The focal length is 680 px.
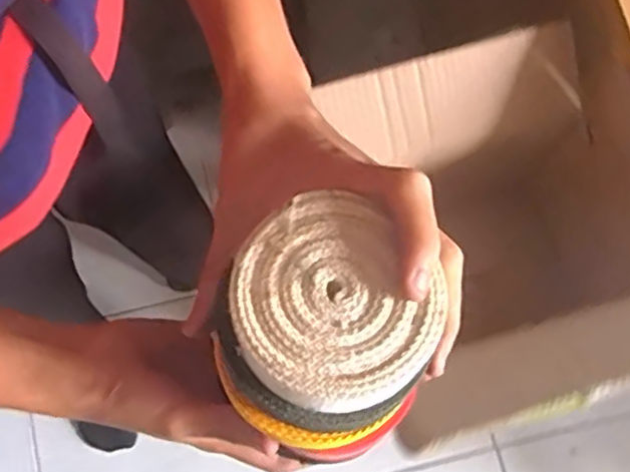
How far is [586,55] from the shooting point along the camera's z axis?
0.657 meters

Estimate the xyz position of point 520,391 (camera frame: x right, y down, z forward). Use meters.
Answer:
(0.167, 0.128, 0.554)

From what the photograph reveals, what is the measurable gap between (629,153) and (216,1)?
0.430 m

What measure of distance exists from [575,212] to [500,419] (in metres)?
0.228

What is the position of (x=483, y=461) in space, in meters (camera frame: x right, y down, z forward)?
(0.297, 0.400, 1.190)

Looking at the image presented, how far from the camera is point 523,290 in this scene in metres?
0.690

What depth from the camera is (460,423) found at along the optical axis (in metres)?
0.546

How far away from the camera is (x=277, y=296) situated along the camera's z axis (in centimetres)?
24.6

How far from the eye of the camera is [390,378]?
23.7 centimetres

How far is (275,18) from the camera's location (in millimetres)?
351

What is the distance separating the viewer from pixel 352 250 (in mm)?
256

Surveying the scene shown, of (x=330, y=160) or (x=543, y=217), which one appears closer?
(x=330, y=160)

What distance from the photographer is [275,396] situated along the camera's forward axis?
25.8 centimetres

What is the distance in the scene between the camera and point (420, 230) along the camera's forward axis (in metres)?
0.244

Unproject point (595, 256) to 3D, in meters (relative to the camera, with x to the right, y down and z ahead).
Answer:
(0.260, 0.020, 0.639)

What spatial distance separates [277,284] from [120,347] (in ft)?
0.498

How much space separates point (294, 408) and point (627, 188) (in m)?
0.474

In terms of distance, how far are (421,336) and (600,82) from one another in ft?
1.626

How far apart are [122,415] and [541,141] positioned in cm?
52.0
